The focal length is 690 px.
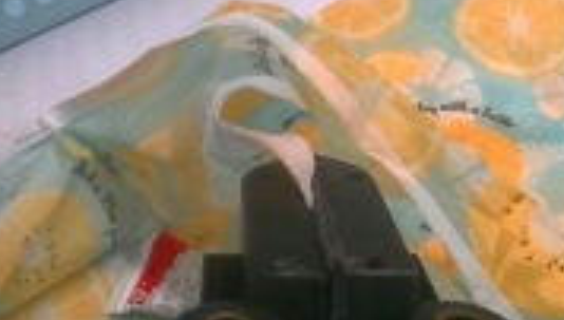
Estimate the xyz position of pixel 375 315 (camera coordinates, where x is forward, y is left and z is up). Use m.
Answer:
(0.079, -0.010, -0.018)

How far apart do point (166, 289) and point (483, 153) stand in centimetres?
13.1

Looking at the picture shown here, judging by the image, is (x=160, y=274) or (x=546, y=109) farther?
(x=546, y=109)

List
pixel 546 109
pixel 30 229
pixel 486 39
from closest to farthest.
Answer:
pixel 30 229
pixel 546 109
pixel 486 39

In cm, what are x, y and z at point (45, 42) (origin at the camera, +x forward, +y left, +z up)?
(32.5, 11.4, 5.6)

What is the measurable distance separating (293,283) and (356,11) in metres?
0.248

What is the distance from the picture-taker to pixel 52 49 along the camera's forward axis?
322mm

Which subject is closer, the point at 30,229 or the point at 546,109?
the point at 30,229

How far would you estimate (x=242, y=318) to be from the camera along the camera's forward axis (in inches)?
2.83

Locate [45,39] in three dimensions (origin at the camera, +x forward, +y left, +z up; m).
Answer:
(0.326, 0.114, 0.058)

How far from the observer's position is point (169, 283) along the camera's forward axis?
0.229 meters

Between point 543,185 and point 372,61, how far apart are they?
86 millimetres

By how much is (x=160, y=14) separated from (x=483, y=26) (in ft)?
0.489

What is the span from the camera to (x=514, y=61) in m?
0.293

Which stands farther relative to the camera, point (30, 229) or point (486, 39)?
point (486, 39)

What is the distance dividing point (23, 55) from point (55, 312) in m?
0.139

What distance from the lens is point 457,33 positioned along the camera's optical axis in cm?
30.2

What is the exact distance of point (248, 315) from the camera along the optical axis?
2.86 inches

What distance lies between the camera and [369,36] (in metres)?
0.304

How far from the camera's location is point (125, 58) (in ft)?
1.037

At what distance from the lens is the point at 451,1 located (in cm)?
31.1

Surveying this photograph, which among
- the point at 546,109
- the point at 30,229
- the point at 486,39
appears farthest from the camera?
the point at 486,39

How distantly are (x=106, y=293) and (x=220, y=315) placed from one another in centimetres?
18.2
